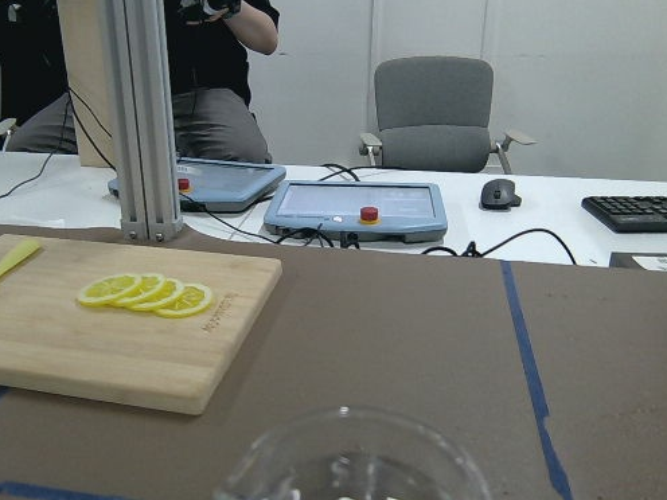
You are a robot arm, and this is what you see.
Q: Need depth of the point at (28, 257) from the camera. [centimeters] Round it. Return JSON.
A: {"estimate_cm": 63}
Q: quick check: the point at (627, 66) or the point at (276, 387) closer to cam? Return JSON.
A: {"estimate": "point at (276, 387)"}
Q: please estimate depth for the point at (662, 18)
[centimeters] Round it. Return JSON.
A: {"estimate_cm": 232}
